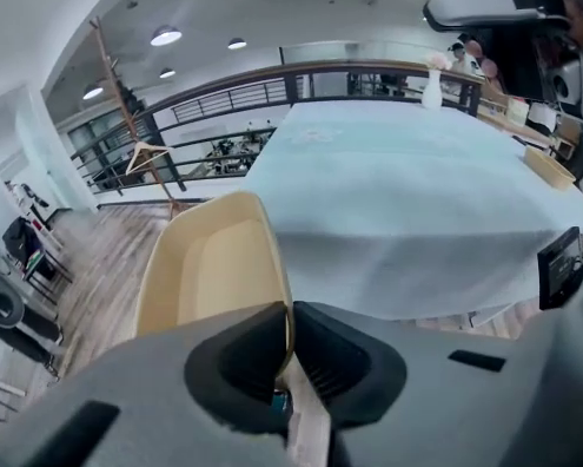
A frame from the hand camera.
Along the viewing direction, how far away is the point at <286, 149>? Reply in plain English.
In camera coordinates, the point at <286, 149> has a depth of 37.1 cm.
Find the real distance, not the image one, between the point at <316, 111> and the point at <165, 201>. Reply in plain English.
The distance from the point at <316, 111> to the point at <165, 201> is 182.1 cm.
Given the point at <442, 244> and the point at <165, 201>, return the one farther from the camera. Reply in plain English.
Of the point at <442, 244> and the point at <165, 201>, the one with the larger depth is the point at <165, 201>.
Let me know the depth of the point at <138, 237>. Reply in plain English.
Along the camera's viewing axis, the point at <138, 237> is 138.2 cm out.
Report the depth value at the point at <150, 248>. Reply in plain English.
The camera is separated from the point at <150, 248> by 126.7 cm.
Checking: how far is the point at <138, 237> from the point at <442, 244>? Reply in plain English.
A string stretched from the point at <138, 237> to the point at <442, 244> would measure 202.8 cm.
